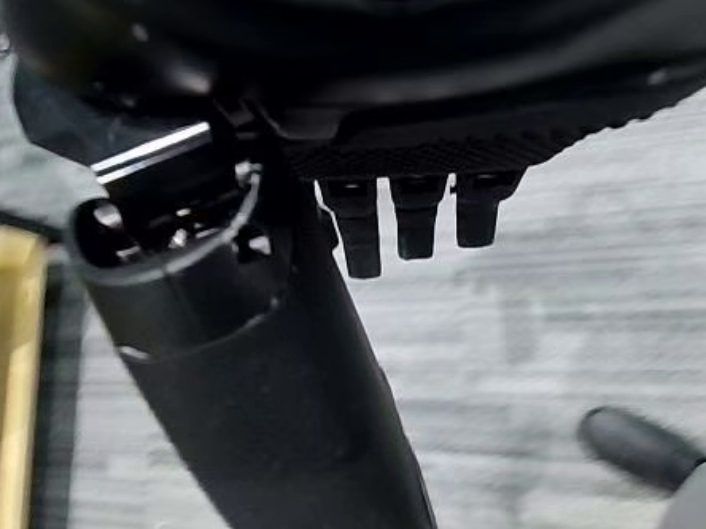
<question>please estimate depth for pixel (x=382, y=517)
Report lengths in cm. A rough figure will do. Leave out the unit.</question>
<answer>8</answer>
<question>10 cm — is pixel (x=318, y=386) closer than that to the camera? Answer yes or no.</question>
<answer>Yes</answer>
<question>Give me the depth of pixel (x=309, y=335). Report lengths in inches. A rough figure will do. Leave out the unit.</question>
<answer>3</answer>
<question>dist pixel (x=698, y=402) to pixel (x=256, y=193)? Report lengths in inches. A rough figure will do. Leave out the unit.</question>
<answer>25</answer>
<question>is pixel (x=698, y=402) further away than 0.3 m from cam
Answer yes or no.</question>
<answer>Yes</answer>
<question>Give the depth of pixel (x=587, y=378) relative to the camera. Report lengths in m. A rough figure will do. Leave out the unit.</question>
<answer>0.57</answer>
